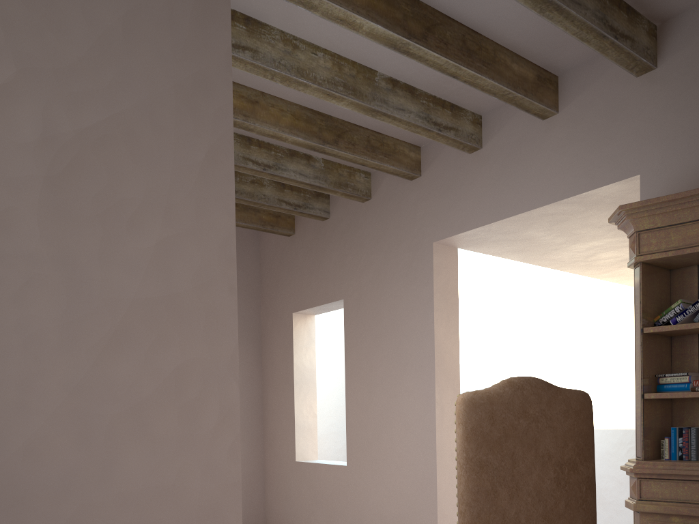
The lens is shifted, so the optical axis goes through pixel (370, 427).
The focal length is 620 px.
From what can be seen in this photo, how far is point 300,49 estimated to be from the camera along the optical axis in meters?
2.93

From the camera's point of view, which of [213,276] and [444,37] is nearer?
[213,276]

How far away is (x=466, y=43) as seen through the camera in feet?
9.40

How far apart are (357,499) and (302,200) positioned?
2.37 m

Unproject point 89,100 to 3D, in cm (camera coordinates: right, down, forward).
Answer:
(-32, -37, 70)

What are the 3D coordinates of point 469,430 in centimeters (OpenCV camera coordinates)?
(35, 1, 216)

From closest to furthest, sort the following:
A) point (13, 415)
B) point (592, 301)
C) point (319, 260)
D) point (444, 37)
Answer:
point (13, 415), point (444, 37), point (319, 260), point (592, 301)

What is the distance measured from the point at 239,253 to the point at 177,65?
5.25m

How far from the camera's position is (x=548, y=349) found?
22.5 feet

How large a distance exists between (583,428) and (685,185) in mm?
1458

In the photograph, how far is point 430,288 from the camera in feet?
13.5

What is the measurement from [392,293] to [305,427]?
1669mm

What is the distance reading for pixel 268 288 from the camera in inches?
228

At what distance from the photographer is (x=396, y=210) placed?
436cm

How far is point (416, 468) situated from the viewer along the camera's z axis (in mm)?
4272

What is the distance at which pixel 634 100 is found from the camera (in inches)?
118

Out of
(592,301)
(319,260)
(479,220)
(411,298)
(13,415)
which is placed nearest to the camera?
(13,415)

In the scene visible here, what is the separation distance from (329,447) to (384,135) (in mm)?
5662

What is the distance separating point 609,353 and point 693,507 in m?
4.06

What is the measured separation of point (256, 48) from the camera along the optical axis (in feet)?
9.15

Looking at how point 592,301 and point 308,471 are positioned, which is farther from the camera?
point 592,301

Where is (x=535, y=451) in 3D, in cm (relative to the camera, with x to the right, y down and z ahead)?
(57, 8, 214)

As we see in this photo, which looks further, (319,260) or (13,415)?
(319,260)
